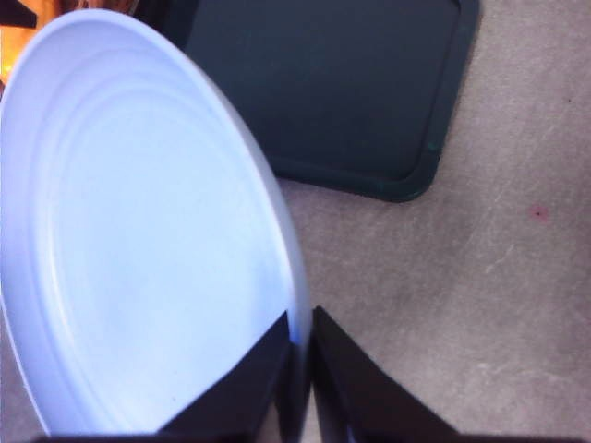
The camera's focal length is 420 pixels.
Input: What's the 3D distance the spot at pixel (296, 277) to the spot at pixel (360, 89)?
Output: That's roughly 22.3 centimetres.
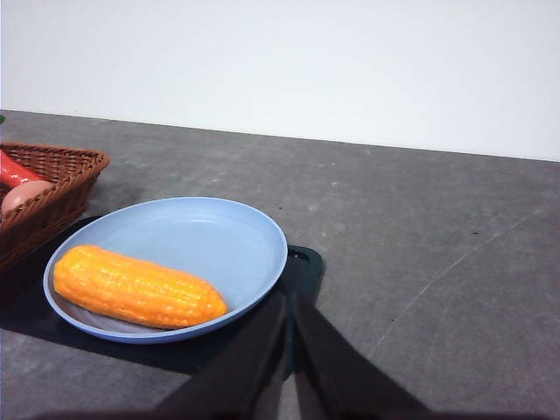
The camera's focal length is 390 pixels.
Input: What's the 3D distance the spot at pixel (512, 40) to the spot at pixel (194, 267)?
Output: That's roughly 59.4 centimetres.
